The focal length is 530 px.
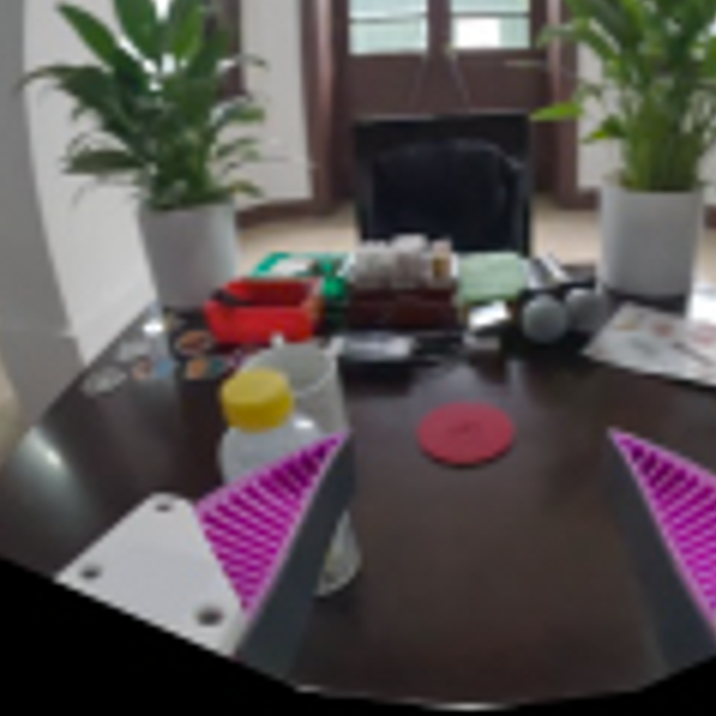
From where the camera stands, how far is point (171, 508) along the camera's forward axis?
112 mm

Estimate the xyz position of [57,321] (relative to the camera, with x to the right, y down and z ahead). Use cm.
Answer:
(-90.5, -4.5, 137.5)

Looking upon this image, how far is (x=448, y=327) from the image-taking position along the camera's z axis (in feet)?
2.157

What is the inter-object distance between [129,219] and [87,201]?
0.768ft

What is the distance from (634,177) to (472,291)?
28.9cm

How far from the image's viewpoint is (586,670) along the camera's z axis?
259mm

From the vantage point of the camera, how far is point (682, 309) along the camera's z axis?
23.68 inches

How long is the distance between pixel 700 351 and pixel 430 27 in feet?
11.461

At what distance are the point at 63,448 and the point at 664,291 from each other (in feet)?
2.587

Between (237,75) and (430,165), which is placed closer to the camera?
(430,165)

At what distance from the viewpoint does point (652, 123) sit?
53.4 cm

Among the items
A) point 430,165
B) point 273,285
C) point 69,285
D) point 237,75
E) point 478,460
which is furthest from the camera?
point 237,75

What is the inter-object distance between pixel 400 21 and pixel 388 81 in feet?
1.496

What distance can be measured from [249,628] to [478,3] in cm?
389.8

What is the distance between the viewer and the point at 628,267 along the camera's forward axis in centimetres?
64.8

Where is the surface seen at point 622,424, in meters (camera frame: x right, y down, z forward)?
(0.241, 0.072, 0.450)

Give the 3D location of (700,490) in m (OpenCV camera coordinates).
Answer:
(0.078, 0.037, 0.104)

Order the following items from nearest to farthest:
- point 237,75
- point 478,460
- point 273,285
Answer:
point 478,460 < point 273,285 < point 237,75

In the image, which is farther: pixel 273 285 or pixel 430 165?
pixel 430 165

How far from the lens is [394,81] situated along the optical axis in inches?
134.21

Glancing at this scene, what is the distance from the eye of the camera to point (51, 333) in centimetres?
138.7

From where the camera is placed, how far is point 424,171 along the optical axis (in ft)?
3.587

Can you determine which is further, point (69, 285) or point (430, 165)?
point (69, 285)
